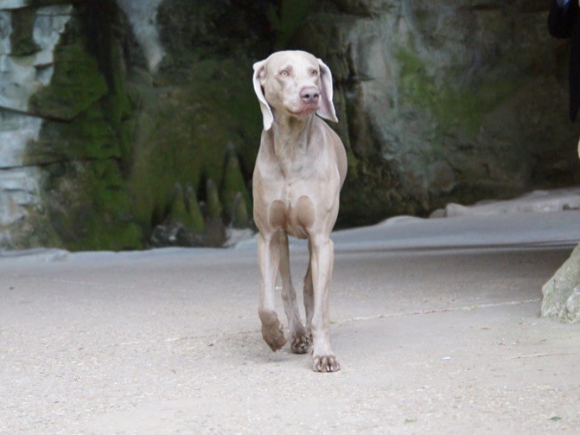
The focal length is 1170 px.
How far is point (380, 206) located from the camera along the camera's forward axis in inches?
562

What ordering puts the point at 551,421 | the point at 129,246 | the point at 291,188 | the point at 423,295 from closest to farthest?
the point at 551,421
the point at 291,188
the point at 423,295
the point at 129,246

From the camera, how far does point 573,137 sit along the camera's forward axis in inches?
565

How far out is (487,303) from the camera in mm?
6598

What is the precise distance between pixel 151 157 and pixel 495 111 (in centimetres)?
423

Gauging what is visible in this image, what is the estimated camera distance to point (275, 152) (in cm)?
508

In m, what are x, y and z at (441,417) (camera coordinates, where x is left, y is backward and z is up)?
(-0.50, -3.87, -0.66)

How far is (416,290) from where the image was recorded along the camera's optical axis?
736 centimetres

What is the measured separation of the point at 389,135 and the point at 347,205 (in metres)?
1.07

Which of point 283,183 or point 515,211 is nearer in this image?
point 283,183

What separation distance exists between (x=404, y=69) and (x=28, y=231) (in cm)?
483

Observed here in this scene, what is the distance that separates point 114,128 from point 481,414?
10294 mm

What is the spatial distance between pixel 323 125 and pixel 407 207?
29.4 ft

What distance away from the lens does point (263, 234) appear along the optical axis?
16.9ft

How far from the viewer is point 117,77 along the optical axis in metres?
13.9

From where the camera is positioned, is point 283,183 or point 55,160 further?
point 55,160

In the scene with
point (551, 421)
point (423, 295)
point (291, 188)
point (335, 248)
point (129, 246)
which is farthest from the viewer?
point (129, 246)

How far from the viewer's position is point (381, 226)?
44.2 feet

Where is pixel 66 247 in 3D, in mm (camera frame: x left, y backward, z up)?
(2489, -13016, -337)

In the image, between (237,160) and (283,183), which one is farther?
(237,160)

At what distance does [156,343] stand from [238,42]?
9701 mm

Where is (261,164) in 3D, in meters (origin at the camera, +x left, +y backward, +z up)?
(0.13, -5.13, 0.23)

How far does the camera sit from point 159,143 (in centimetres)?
1425
